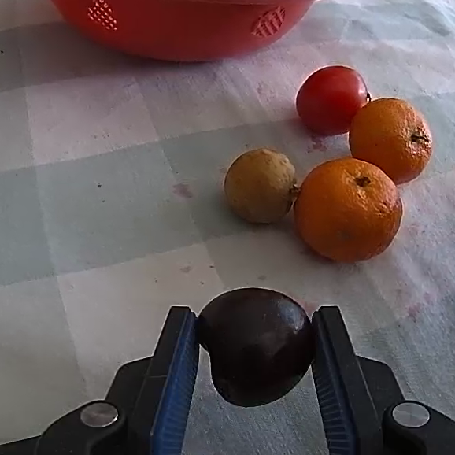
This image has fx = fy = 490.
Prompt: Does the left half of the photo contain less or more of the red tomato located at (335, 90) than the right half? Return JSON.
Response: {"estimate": "less"}

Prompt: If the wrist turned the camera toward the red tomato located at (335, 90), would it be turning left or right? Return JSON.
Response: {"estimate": "right"}

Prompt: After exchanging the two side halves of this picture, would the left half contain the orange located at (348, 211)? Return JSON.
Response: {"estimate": "yes"}

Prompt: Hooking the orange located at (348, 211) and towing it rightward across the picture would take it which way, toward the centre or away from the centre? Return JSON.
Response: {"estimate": "away from the centre"}

